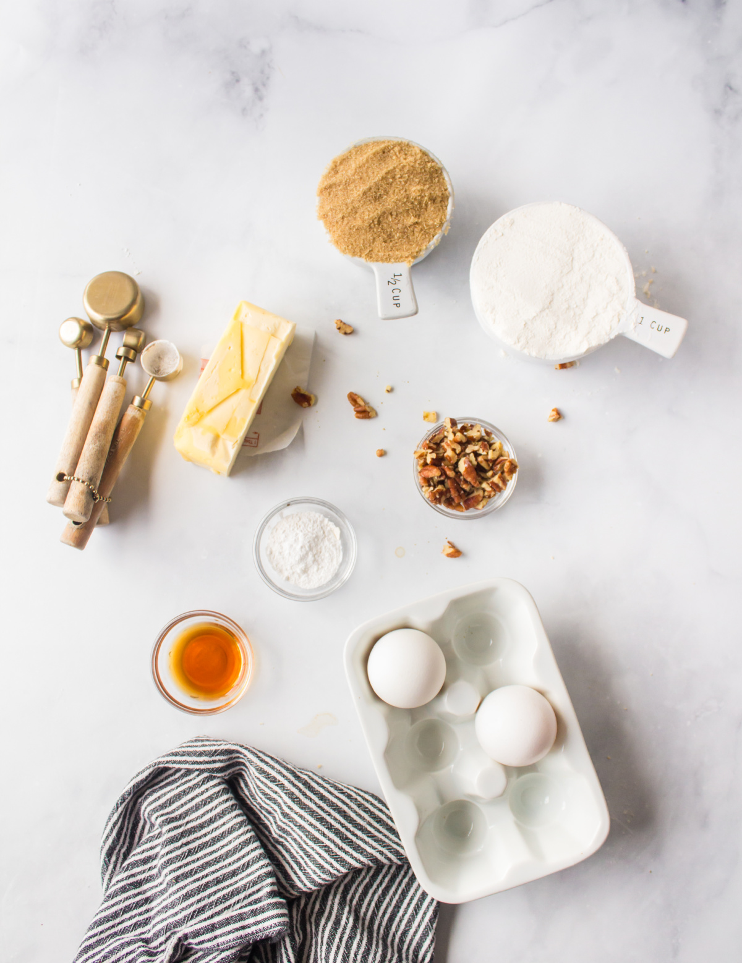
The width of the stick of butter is 0.04 m.
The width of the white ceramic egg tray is 0.11 m.
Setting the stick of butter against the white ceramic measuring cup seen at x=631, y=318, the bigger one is the white ceramic measuring cup.
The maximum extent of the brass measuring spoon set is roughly 0.16 m.
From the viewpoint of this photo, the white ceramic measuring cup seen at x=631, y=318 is 0.42 m away.
